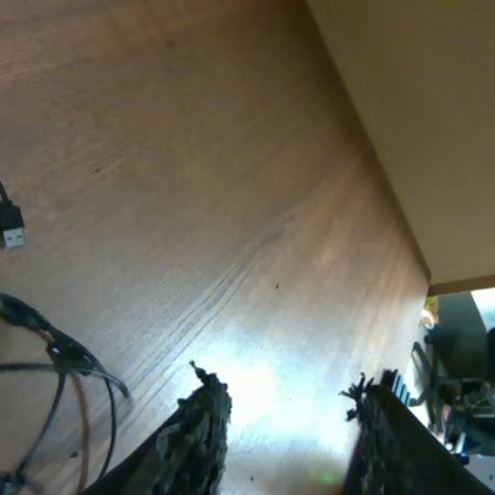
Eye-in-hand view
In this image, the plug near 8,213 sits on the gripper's left.
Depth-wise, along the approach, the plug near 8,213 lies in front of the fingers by 22.8 cm.
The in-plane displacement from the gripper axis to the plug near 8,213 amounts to 21.5 cm to the left and 4.7 cm down.
